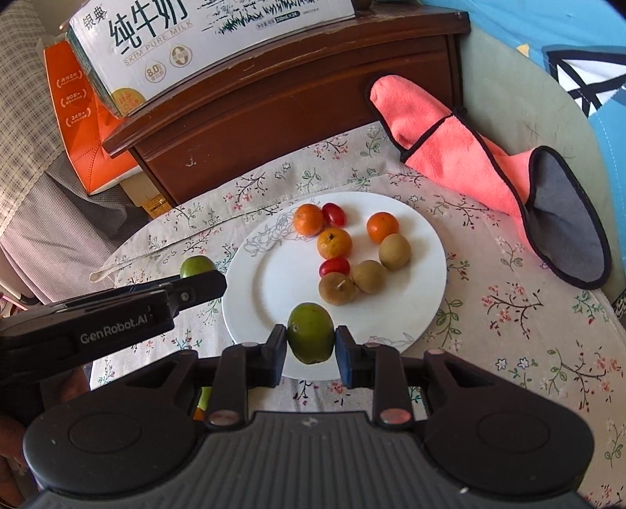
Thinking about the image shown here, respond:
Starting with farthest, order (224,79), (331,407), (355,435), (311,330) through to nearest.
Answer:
(224,79) > (331,407) > (311,330) > (355,435)

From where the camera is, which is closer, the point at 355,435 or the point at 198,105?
the point at 355,435

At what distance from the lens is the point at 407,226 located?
0.260m

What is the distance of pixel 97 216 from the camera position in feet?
1.544

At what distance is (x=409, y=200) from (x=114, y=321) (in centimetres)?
28.9

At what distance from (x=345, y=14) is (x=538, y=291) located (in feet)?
1.224

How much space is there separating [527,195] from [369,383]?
0.256m

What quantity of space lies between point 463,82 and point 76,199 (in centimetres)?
68.9

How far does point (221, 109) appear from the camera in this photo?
302mm

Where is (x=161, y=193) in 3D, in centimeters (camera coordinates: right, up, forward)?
(-22.1, 10.4, 38.8)

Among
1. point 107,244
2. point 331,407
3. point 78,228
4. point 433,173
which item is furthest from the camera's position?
point 107,244

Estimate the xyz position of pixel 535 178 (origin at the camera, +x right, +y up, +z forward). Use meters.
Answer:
(0.222, 0.083, 0.212)

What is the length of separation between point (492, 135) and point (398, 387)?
36.3 cm

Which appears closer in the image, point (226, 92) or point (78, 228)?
point (226, 92)

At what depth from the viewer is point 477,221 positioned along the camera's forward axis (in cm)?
25.4

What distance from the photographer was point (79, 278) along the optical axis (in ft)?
1.598

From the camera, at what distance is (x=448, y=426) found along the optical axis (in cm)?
5.0

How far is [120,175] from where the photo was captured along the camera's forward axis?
0.422 m

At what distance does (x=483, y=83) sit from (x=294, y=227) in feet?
0.983

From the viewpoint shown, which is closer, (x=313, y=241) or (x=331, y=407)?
(x=331, y=407)

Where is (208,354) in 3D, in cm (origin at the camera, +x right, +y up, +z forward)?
(-9.4, -8.5, 25.2)

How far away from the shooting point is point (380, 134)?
33.2cm

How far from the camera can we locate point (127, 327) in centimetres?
9.7
